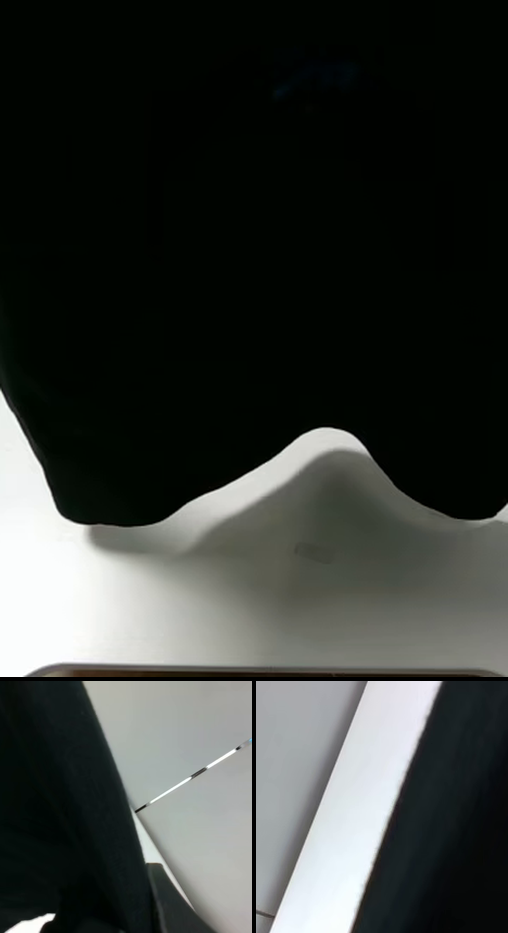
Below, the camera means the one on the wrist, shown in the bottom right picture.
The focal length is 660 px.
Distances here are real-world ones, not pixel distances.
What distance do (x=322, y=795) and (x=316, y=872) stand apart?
11.3 cm

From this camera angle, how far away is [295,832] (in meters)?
0.792

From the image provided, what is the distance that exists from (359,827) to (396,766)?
77 millimetres

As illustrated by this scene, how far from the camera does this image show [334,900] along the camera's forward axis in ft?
2.335

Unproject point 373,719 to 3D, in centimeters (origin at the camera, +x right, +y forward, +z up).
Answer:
(-1.0, 76.3, 9.9)

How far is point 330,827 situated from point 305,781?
0.250 ft

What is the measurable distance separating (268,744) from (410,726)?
0.160 meters

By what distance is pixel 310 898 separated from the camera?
72.8 centimetres

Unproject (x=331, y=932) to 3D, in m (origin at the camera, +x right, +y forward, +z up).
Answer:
(-0.053, 0.700, -0.134)

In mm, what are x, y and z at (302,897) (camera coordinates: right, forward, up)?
(-89, 735, -102)

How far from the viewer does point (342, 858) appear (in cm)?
72.3

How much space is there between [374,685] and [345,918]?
273mm

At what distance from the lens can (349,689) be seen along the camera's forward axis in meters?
0.809

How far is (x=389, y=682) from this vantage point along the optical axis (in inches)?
30.26

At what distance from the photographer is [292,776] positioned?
30.58 inches

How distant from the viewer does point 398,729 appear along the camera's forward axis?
739 mm

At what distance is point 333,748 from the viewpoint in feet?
2.641
